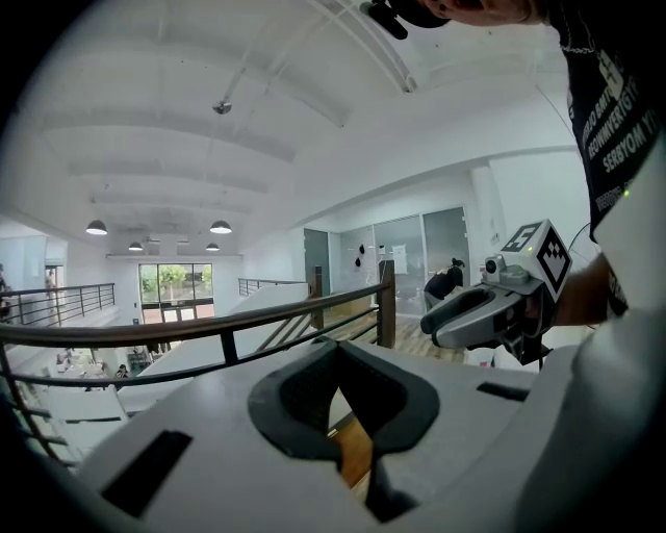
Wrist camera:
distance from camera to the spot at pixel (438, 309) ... 17.3 centimeters.
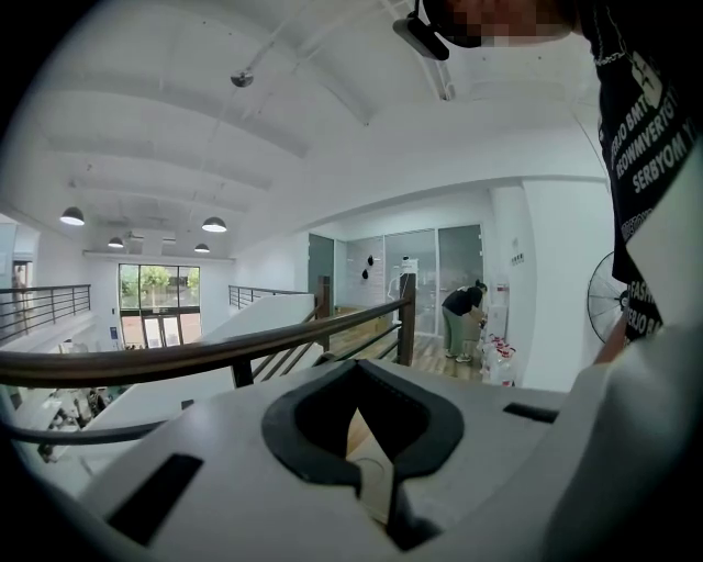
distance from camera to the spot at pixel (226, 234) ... 559.9 centimeters.
